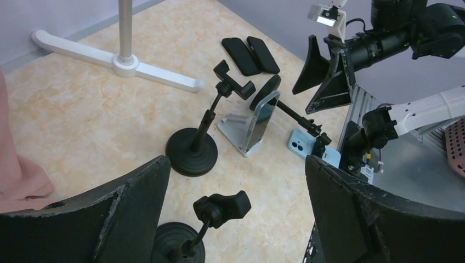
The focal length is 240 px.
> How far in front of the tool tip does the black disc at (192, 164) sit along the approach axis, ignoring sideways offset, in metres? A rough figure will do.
Approximately 0.18 m.
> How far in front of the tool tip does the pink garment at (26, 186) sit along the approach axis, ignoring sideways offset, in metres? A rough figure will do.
Approximately 0.08 m.
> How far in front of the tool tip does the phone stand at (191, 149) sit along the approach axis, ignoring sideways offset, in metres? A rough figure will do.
Approximately 0.21 m.
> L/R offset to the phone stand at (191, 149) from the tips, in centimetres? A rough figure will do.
For the phone stand at (191, 149): 10 cm left.
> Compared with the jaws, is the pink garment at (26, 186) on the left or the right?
Left, that's it.
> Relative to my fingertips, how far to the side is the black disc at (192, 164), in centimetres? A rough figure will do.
Something like 9 cm left.
